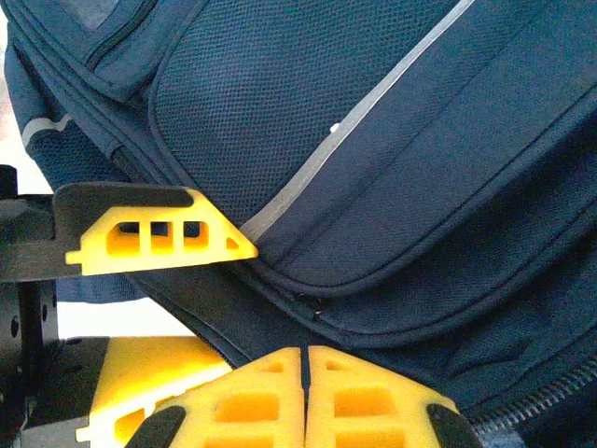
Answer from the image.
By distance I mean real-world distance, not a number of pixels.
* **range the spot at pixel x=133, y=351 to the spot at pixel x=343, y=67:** 13 centimeters
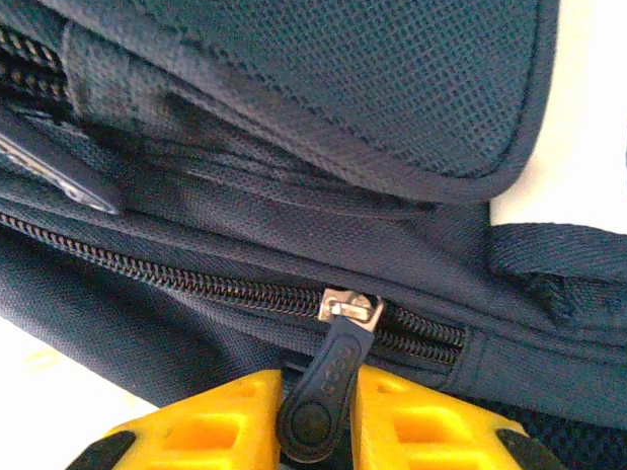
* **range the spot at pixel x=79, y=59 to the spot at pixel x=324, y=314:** 7 centimeters
